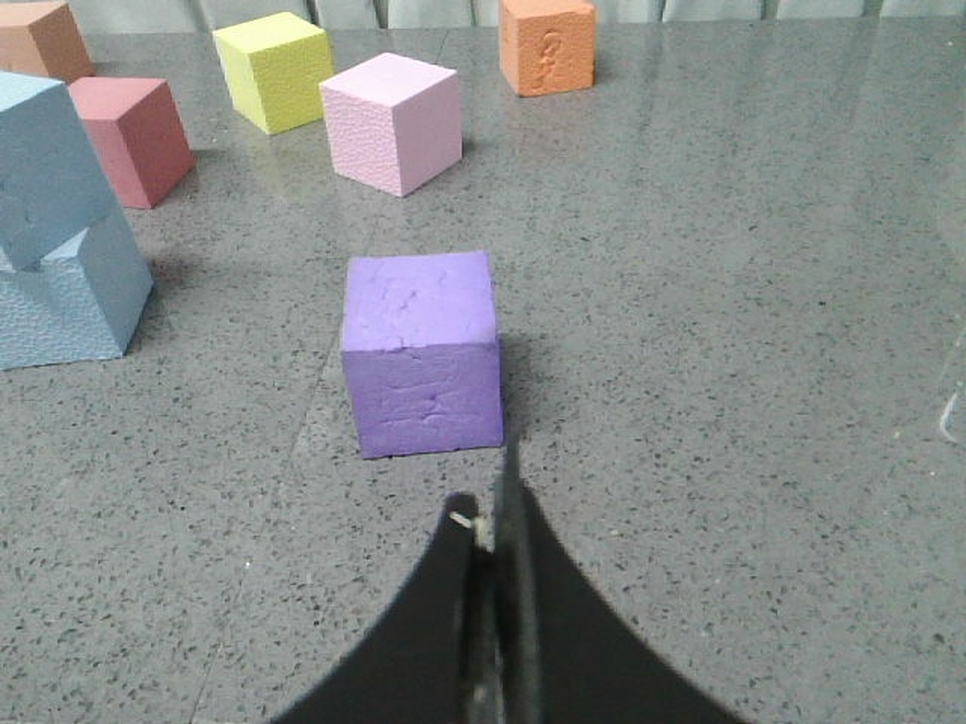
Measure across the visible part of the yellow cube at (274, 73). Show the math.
True span ≈ 8.4 cm
Edges: (228, 87), (333, 57)
Span in pixels = sqrt((333 - 228)^2 + (87 - 57)^2) = 109 px
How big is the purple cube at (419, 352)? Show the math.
True span ≈ 8.1 cm
Edges: (412, 257), (428, 453)
Span in pixels = sqrt((428 - 412)^2 + (453 - 257)^2) = 197 px
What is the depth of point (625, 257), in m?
0.404
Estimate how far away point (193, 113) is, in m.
0.577
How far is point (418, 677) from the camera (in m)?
0.068
